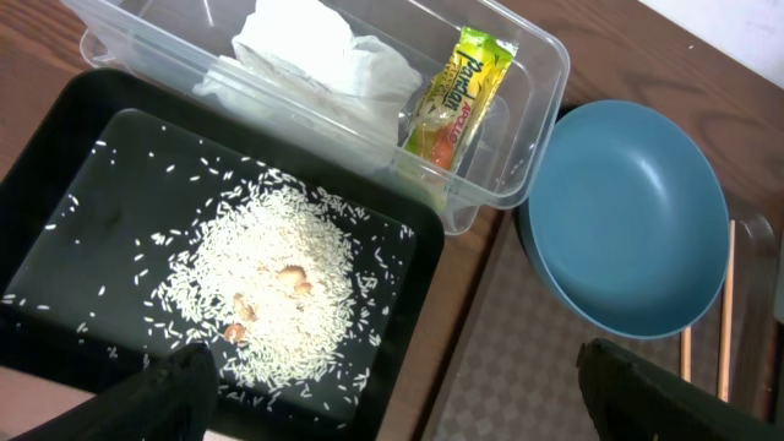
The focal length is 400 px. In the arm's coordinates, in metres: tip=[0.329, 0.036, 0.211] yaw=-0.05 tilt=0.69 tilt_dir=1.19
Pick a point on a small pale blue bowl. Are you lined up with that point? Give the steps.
Small pale blue bowl: pixel (625, 219)
Spot straight below the gripper: (317, 318)
Error right in the picture ~ 0.287 m
Error up in the picture ~ 0.091 m
Picture right, in the arm's axes = (cos(yaw), sin(yaw)) = (cos(-0.05), sin(-0.05)) = (0.999, -0.050)
Picture up, in the arm's axes = (-sin(yaw), cos(yaw)) = (0.050, 0.999)
Move = error right * picture right + error up * picture up = 0.287 * (0.999, -0.050) + 0.091 * (0.050, 0.999) = (0.291, 0.077) m
New position = tip + move = (0.329, 0.036) + (0.291, 0.077) = (0.620, 0.113) m
Distance to move = sqrt(0.291**2 + 0.077**2) = 0.301 m
Lined up (within 0.02 m)? 0.301 >= 0.02, so no
